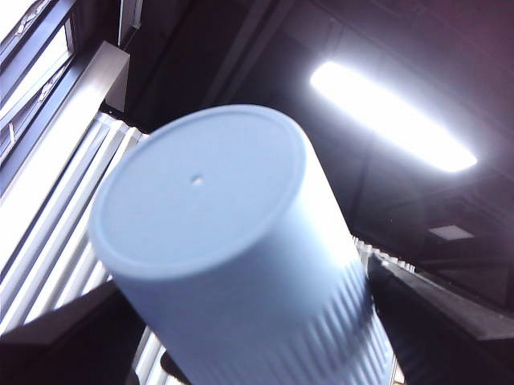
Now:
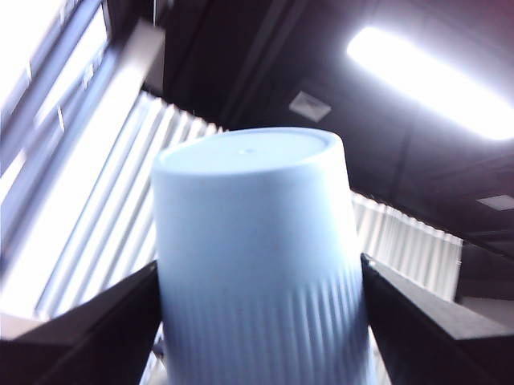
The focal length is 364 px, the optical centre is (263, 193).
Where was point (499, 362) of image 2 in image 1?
on the gripper
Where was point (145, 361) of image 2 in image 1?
on the gripper
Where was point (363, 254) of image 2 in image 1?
moved
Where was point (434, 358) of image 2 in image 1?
on the gripper
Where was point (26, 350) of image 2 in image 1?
on the gripper
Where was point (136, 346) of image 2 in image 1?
on the gripper
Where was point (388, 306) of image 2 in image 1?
on the gripper
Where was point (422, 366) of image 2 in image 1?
on the gripper
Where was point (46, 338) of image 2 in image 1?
on the gripper
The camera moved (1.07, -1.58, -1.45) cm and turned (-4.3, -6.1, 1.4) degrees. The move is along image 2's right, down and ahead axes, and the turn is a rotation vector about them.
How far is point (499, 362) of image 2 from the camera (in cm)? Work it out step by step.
Match in image 1: it moves with the camera, so can't triangulate
Depth ≈ 6.5 cm
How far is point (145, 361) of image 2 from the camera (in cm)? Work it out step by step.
Match in image 1: it moves with the camera, so can't triangulate
Depth ≈ 11.1 cm
